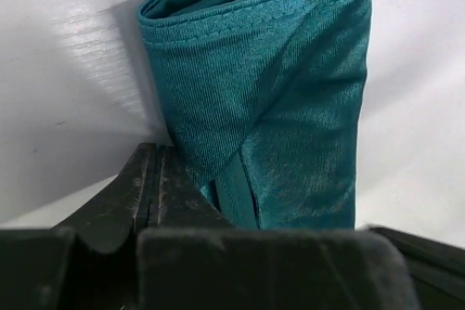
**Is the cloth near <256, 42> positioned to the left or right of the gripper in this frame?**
right

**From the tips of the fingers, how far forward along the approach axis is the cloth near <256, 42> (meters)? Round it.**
0.01

